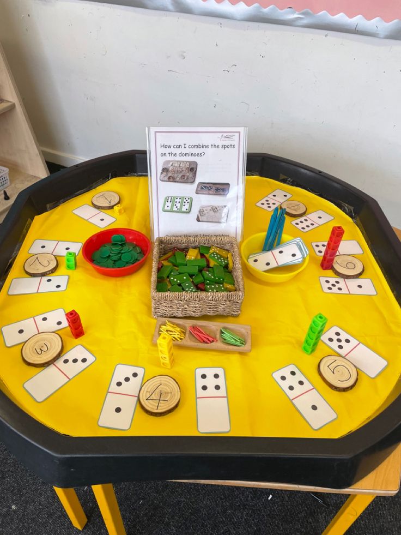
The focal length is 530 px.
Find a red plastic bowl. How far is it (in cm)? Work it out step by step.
Pixel: (107, 239)
Edges: (82, 252), (150, 248)
Span in the image = √((150 − 82)² + (252 − 248)²) = 68 px
Physical span ≈ 15.3 cm
Depth = focal length × physical span / span in the image = 530 × 15.3 / 68 = 119.2 cm
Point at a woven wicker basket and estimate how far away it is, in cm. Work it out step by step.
Pixel: (197, 298)
Edges: (150, 282), (243, 282)
Span in the image = 243 − 150 = 93 px
Physical span ≈ 18.0 cm
Depth = focal length × physical span / span in the image = 530 × 18.0 / 93 = 102.6 cm
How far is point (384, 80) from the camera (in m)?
1.448
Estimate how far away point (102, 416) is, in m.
0.903
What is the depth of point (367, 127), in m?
1.555
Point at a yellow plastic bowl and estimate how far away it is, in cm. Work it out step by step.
Pixel: (275, 271)
Edges: (242, 244), (295, 275)
Span in the image = √((295 − 242)² + (275 − 244)²) = 61 px
Physical span ≈ 13.4 cm
Depth = focal length × physical span / span in the image = 530 × 13.4 / 61 = 116.4 cm
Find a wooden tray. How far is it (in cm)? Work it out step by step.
Pixel: (211, 331)
Edges: (155, 327), (250, 339)
Span in the image = √((250 − 155)² + (339 − 327)²) = 96 px
Physical span ≈ 18.5 cm
Depth = focal length × physical span / span in the image = 530 × 18.5 / 96 = 102.1 cm
